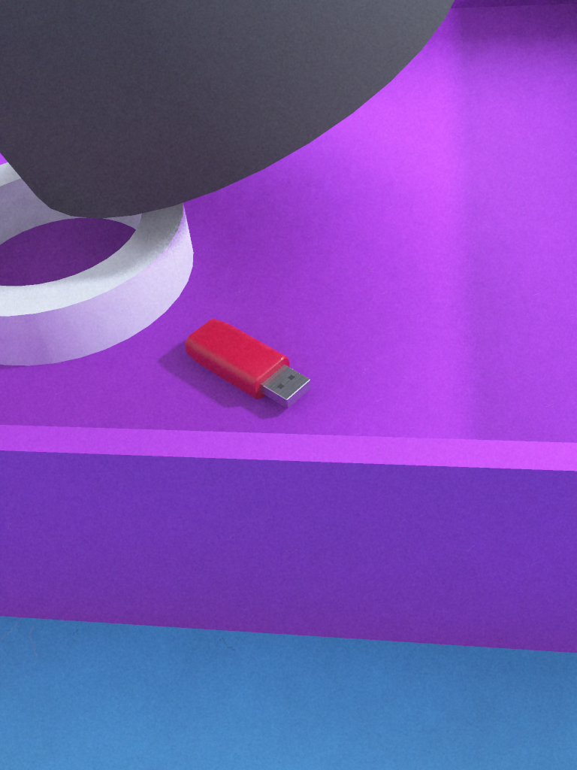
### I'm wondering how far the surface at (358, 432) is from the USB stick at (246, 362). Use cm.
About 4.5 cm apart.

### Tell me how far it is between the surface at (362, 5) and the surface at (530, 613). Use cm.
Around 18.2 cm.

### The USB stick at (246, 362) is further than the surface at (430, 470) by how much in cm?
11.4 cm behind.

